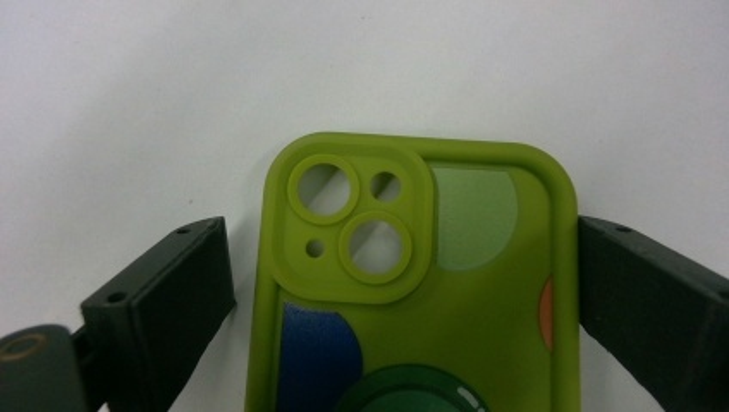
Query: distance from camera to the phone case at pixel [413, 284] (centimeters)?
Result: 9.1 cm.
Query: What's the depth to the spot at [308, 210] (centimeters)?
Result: 9.5 cm.
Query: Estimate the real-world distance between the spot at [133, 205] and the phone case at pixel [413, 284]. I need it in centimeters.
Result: 8.4 cm.
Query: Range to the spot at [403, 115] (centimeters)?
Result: 11.2 cm.
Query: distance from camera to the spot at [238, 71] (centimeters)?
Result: 11.4 cm.
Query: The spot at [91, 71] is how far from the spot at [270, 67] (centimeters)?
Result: 5.6 cm.
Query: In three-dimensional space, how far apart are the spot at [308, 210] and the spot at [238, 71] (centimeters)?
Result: 5.3 cm.
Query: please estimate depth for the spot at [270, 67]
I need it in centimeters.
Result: 11.4 cm.
